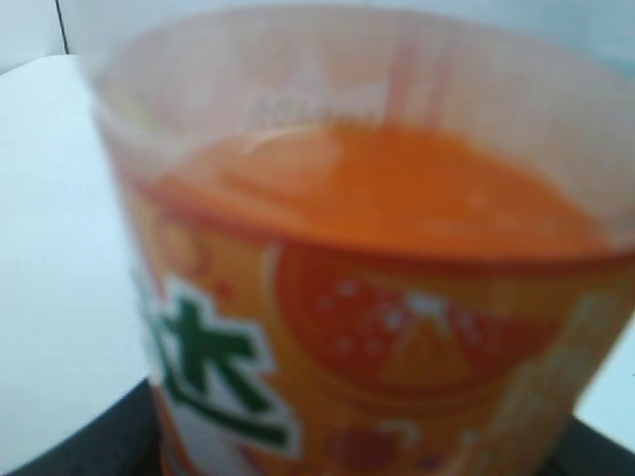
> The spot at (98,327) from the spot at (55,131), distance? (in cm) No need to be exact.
around 26 centimeters
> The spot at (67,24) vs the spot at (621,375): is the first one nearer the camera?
no
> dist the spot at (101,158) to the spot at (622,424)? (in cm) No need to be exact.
around 39 centimeters
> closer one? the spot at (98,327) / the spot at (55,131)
the spot at (98,327)
